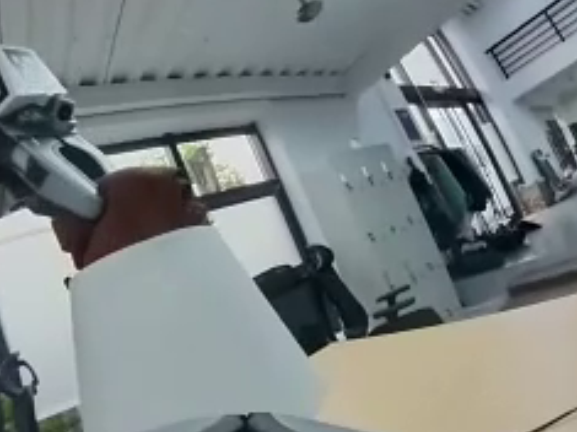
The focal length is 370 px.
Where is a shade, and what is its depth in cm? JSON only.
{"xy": [182, 327], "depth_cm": 25.3}
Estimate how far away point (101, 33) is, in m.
2.107
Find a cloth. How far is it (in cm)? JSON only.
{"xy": [131, 209], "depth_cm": 30.1}
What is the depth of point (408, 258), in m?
2.911
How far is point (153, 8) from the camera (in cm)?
209.7
